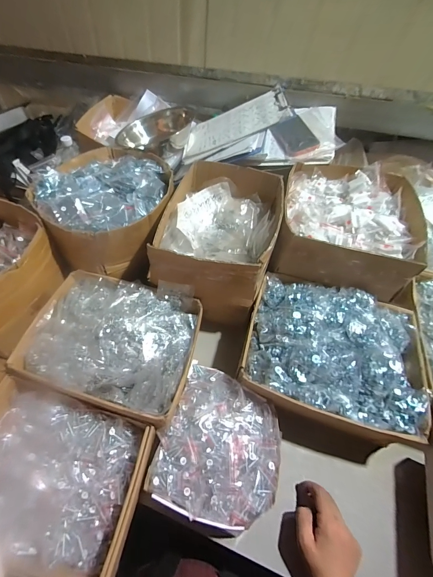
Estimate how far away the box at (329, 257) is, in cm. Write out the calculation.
Edge pixels: (282, 220), (427, 252)
Actual span ≈ 35.5 cm
Span in the image = √((427 − 282)² + (252 − 220)²) = 148 px
Focal length ≈ 280 px
Depth = focal length × actual span / span in the image = 280 × 35.5 / 148 = 67.2 cm
